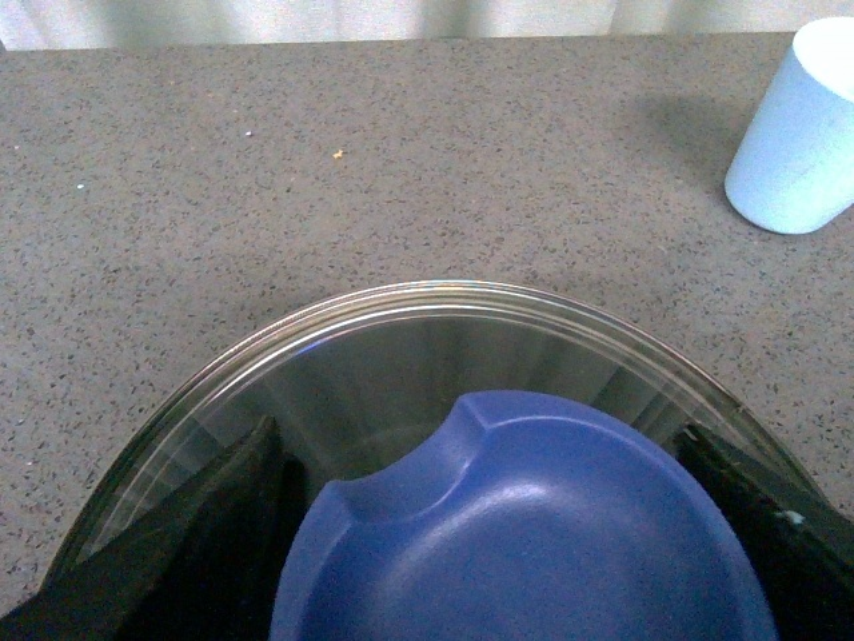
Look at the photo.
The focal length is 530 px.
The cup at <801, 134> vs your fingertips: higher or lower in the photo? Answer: higher
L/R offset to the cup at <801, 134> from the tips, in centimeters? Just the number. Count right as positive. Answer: 16.4
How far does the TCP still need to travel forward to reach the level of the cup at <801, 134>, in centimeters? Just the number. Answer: 17.6
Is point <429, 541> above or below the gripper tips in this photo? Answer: below
